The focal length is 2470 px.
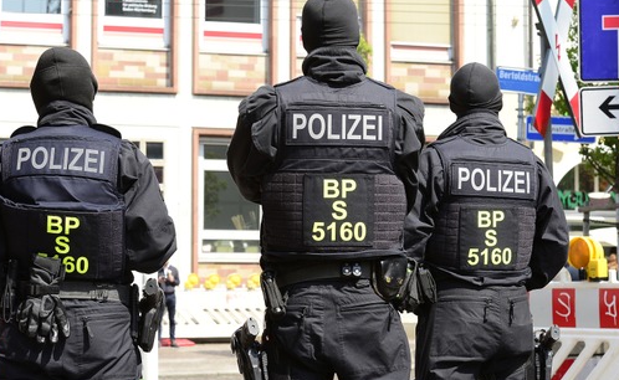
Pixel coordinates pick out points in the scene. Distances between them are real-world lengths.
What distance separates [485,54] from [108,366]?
40928 millimetres

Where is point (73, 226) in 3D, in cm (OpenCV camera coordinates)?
(-87, 14, 915)

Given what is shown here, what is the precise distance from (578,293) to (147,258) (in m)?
8.06

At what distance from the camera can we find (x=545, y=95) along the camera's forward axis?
19.4m

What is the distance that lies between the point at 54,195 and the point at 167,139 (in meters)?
36.5

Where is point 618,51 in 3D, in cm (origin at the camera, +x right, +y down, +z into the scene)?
(209, -94, 1674)

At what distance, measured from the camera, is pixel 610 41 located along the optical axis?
660 inches

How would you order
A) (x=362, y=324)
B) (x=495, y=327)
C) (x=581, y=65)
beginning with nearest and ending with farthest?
(x=362, y=324)
(x=495, y=327)
(x=581, y=65)

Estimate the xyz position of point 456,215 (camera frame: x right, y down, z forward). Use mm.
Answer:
(680, 118, 11414)

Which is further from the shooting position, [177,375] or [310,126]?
[177,375]

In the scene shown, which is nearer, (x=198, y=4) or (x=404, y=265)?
(x=404, y=265)

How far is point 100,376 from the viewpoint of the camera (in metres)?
8.98

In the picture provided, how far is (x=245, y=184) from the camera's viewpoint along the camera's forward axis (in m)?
9.40

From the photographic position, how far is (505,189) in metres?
11.5

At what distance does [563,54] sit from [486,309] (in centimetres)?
898

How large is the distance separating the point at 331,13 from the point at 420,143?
0.61 m

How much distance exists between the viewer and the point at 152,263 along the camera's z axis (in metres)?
9.28

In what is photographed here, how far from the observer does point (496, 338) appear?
1107 centimetres

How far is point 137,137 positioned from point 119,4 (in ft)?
8.15

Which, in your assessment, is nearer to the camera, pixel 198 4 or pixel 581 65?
pixel 581 65

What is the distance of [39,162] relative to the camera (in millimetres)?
9240

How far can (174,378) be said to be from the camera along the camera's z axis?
96.7 feet

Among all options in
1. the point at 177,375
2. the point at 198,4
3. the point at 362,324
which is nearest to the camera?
the point at 362,324
